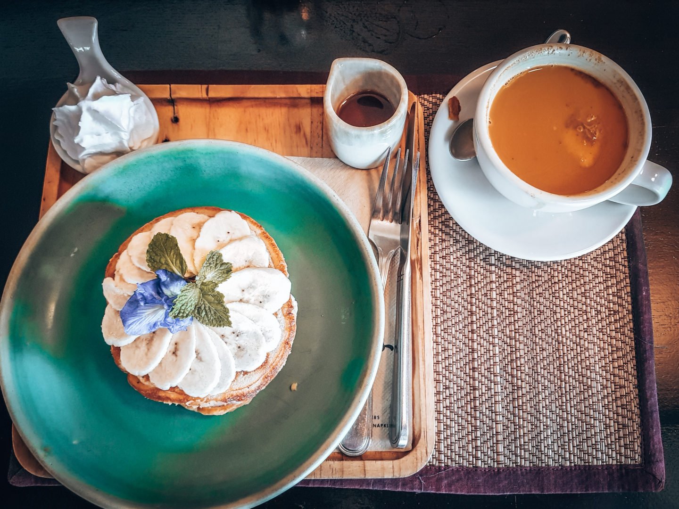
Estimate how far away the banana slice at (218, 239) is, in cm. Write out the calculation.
Edges: (193, 257), (246, 221)
Real size across the view ≈ 3.9 cm
Size in pixels = √((246 − 193)² + (257 − 221)²) = 64 px
Focal length ≈ 550 px
Distance = focal length × real size / size in pixels = 550 × 3.9 / 64 = 33.5 cm
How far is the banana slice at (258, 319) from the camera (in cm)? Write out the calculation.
Edges: (233, 302), (274, 349)
Real size across the view ≈ 3.7 cm
Size in pixels = √((274 − 233)² + (349 − 302)²) = 62 px
Distance = focal length × real size / size in pixels = 550 × 3.7 / 62 = 32.8 cm
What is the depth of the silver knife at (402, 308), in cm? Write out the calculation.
Edges: (411, 108), (402, 448)
Real size across the view ≈ 21.9 cm
Size in pixels = √((411 − 402)² + (448 − 108)²) = 340 px
Distance = focal length × real size / size in pixels = 550 × 21.9 / 340 = 35.4 cm
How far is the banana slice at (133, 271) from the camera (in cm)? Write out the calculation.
Edges: (121, 252), (152, 279)
Real size across the view ≈ 2.4 cm
Size in pixels = √((152 − 121)² + (279 − 252)²) = 41 px
Distance = focal length × real size / size in pixels = 550 × 2.4 / 41 = 32.2 cm
